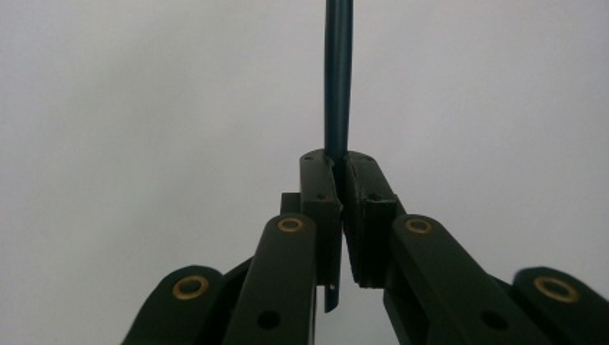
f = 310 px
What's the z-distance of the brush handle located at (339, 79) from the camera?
~8.2 cm

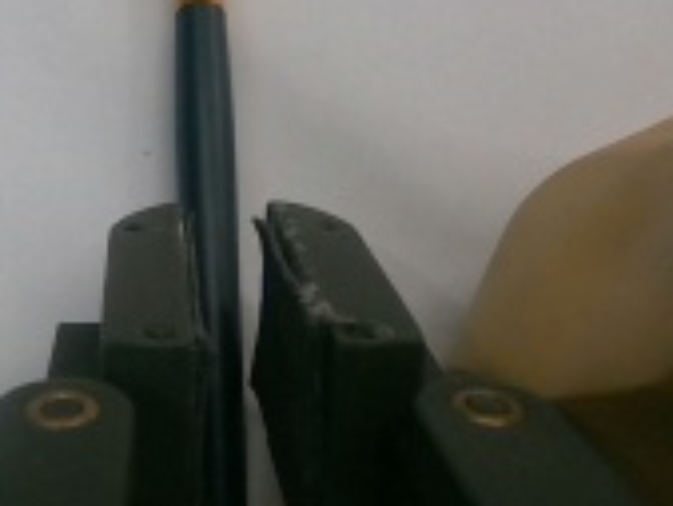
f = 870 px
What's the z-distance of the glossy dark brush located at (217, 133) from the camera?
~11.1 cm

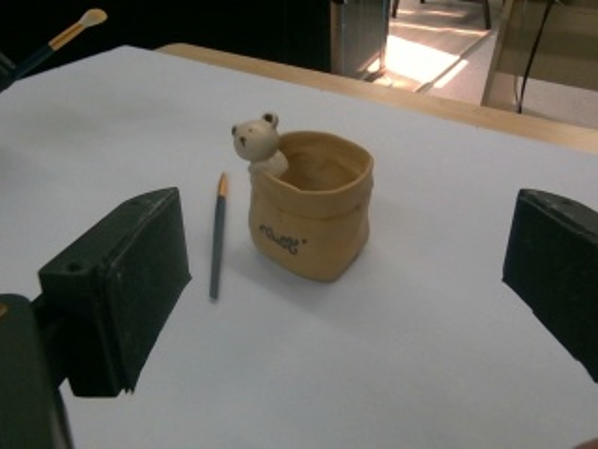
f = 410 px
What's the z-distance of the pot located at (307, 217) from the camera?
~24.2 cm

